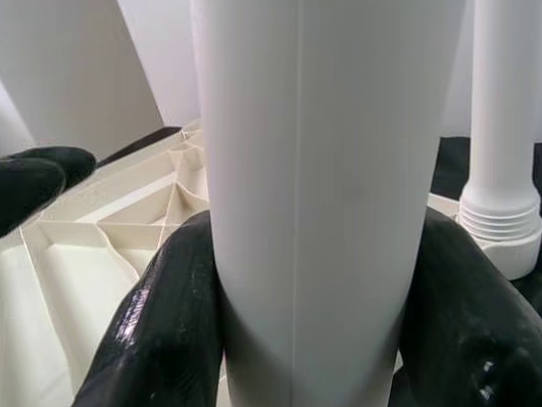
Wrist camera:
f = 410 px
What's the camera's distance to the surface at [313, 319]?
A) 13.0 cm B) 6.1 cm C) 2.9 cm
B) 6.1 cm

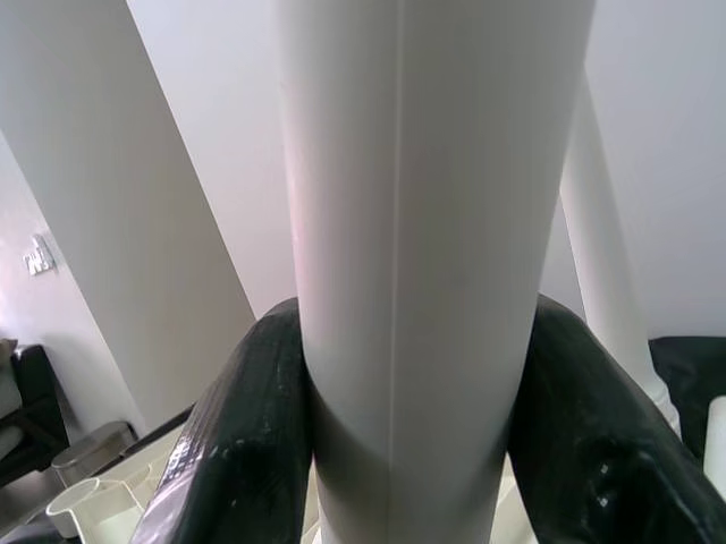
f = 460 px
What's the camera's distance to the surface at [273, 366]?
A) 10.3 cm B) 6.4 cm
B) 6.4 cm

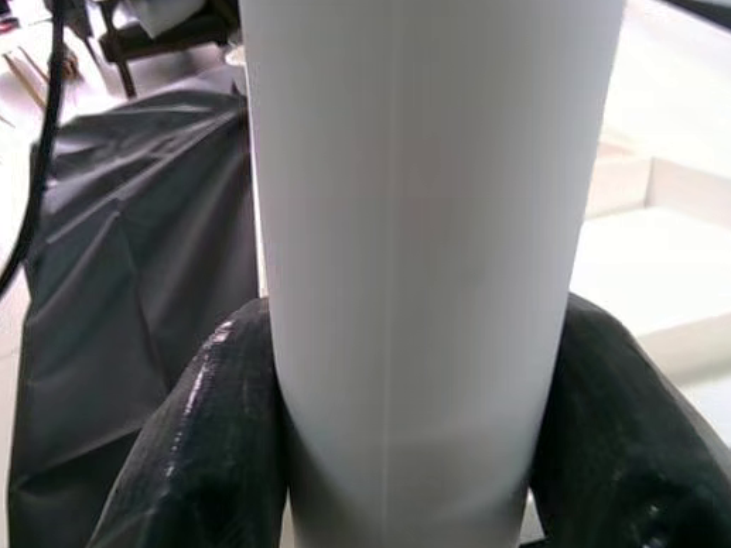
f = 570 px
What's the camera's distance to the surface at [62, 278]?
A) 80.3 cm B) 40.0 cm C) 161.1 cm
B) 40.0 cm

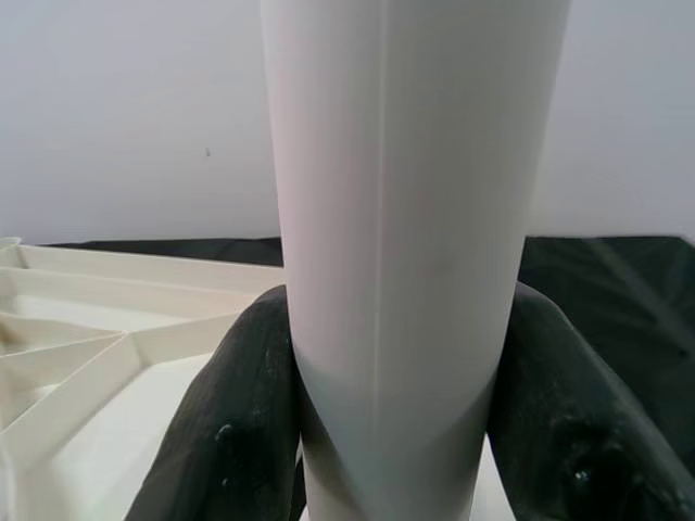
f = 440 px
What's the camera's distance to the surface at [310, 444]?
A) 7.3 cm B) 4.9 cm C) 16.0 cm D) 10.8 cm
A) 7.3 cm

